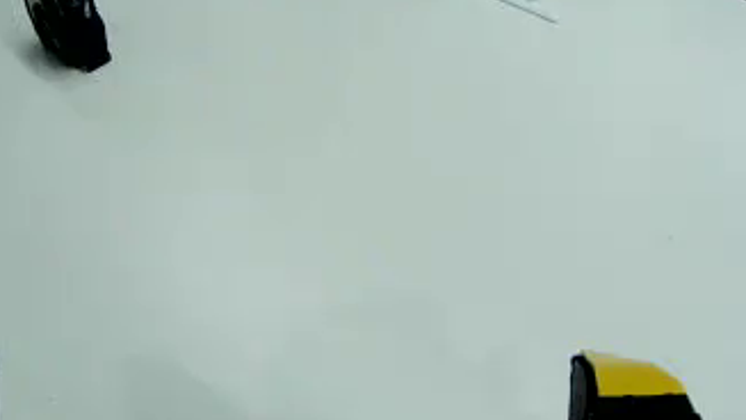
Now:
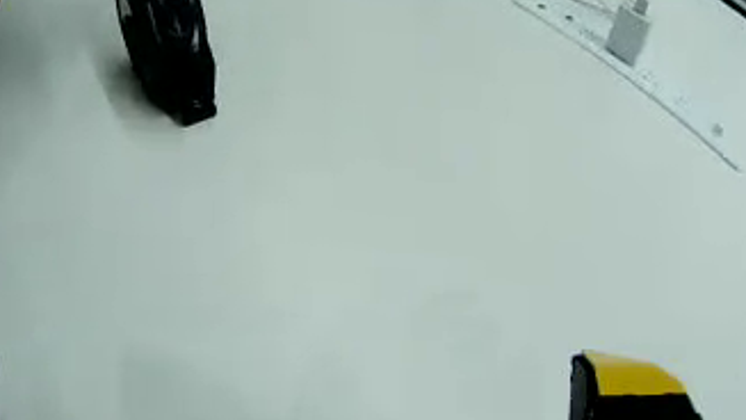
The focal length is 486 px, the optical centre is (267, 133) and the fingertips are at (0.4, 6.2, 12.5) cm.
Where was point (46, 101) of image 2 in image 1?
out of view
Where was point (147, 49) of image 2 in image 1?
[53, 23]
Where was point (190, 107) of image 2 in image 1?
[91, 59]
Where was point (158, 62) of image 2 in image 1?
[63, 31]
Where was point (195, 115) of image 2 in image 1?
[95, 63]
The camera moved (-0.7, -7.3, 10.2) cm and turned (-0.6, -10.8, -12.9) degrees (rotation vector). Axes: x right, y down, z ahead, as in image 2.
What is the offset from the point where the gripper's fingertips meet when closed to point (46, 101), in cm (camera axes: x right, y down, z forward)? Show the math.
Match in image 1: out of view, so can't triangulate
Depth: about 32.0 cm
Right of the camera: about -15.7 cm
Down from the camera: about -2.3 cm
Offset = (right, down, depth) - fingertips = (-15.7, -2.3, 32.0) - (0.4, 6.2, 12.5) = (-16.1, -8.5, 19.5) cm
If I closed now, would that point be between the fingertips? no
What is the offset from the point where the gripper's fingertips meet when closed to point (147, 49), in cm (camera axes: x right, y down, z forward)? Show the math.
Match in image 1: (53, 23)
Lens distortion: too large to triangulate
Depth: about 28.2 cm
Right of the camera: about -7.2 cm
Down from the camera: about -5.1 cm
Offset = (right, down, depth) - fingertips = (-7.2, -5.1, 28.2) - (0.4, 6.2, 12.5) = (-7.6, -11.3, 15.7) cm
If I closed now, would that point be between the fingertips? no
